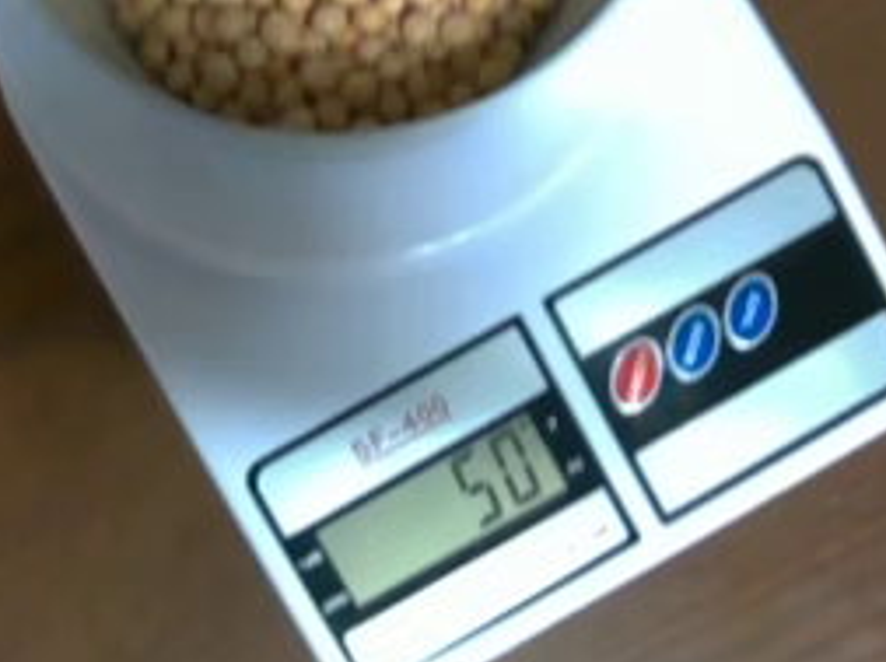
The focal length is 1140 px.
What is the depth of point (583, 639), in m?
0.260
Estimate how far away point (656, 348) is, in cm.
24.5
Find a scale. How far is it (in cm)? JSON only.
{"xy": [495, 408], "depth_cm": 24.3}
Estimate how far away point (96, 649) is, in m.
0.259
